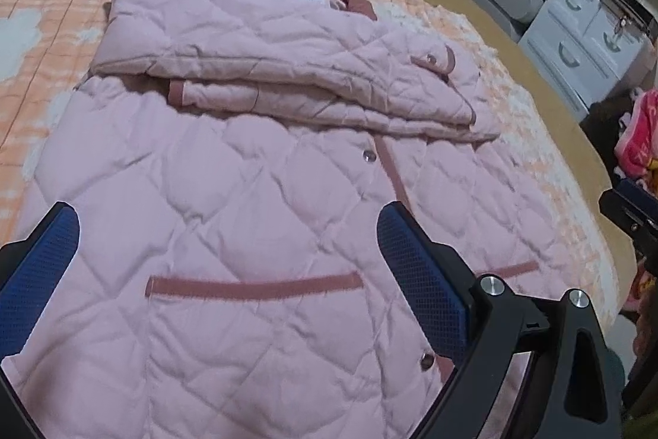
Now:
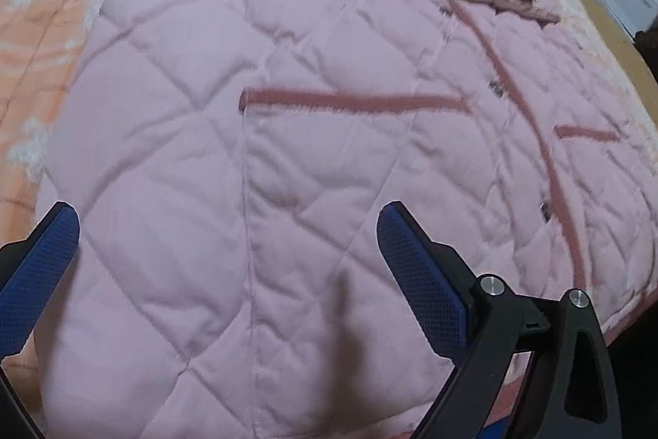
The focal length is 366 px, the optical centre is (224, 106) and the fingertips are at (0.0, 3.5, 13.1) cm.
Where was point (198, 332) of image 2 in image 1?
out of view
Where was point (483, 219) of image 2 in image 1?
[349, 385]
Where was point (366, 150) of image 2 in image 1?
[245, 338]
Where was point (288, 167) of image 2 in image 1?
[179, 351]
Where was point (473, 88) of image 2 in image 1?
[370, 259]
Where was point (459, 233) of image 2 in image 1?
[320, 399]
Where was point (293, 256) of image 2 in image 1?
[179, 413]
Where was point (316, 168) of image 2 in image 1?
[201, 353]
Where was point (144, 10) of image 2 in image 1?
[70, 187]
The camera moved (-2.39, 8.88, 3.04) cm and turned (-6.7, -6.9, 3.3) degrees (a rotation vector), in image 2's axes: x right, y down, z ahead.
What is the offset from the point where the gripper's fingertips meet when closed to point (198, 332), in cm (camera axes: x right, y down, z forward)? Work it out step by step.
Match in image 1: out of view, so can't triangulate
Depth by eye ≈ 11.6 cm
Right of the camera ≈ -1.0 cm
Down from the camera ≈ 8.3 cm
From the fingertips = (right, down, depth) − fingertips = (-1.0, 8.3, 11.6) − (0.0, 3.5, 13.1) = (-1.0, 4.8, -1.5) cm
Between the fingers? no
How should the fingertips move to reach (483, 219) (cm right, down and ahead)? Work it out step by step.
Match in image 1: (349, 385)
Lens distortion: too large to triangulate
Depth by eye ≈ 14.4 cm
Right of the camera ≈ 13.1 cm
Down from the camera ≈ 5.7 cm
From the fingertips = (right, down, depth) − fingertips = (13.1, 5.7, 14.4) − (0.0, 3.5, 13.1) = (13.1, 2.2, 1.3) cm
Between the fingers? no
